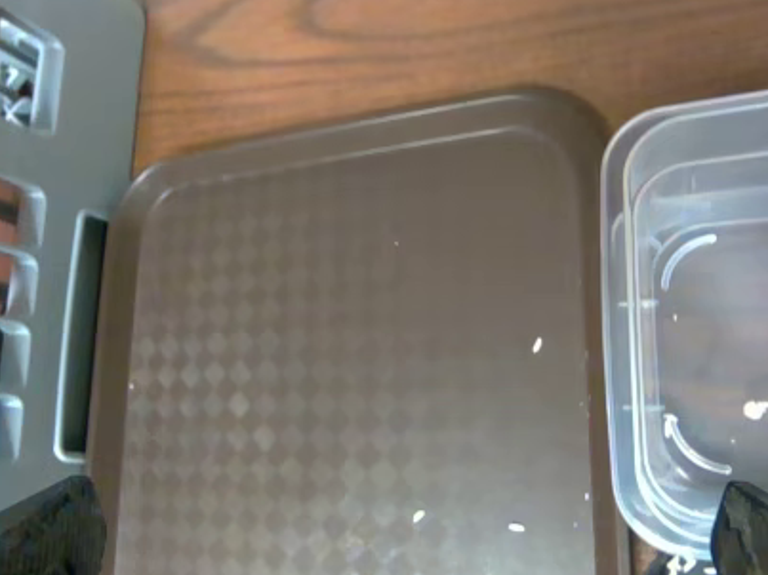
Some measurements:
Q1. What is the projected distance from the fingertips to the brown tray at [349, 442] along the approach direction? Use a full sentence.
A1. Counting only the direction the gripper points, the brown tray at [349, 442] is ahead of the jaw tips by 0.19 m.

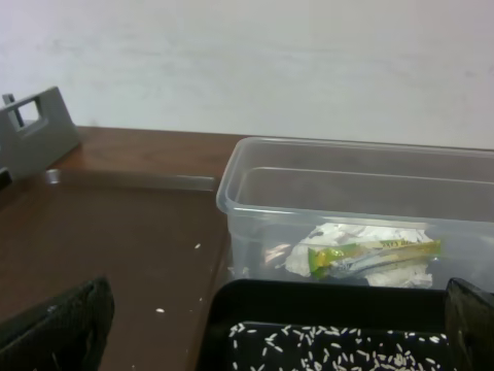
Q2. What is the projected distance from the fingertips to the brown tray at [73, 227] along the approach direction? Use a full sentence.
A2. Counting only the direction the gripper points, the brown tray at [73, 227] is ahead of the jaw tips by 0.25 m.

